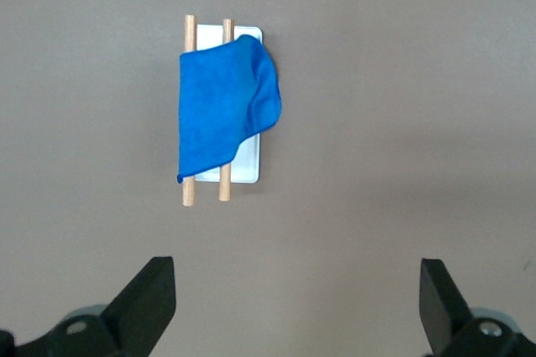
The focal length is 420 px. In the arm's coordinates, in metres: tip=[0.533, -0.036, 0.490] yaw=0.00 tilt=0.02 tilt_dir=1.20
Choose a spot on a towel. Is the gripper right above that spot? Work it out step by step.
Towel: at (230, 102)
Spot straight below the gripper: (315, 144)
Error right in the picture ≈ -0.107 m
Error up in the picture ≈ 0.070 m
Picture right, in the arm's axes = (cos(yaw), sin(yaw)) = (cos(0.00), sin(0.00)) = (1.000, 0.000)
Picture up, in the arm's axes = (-sin(yaw), cos(yaw)) = (0.000, 1.000)
Move = error right · picture right + error up · picture up = -0.107 · (1.000, 0.000) + 0.070 · (0.000, 1.000) = (-0.107, 0.070) m
New position = tip + move = (0.533, -0.036) + (-0.107, 0.070) = (0.426, 0.034) m
Length of the move = √((-0.107)² + 0.070²) = 0.128 m
Lined up (within 0.02 m)? 0.128 ≥ 0.02, so no
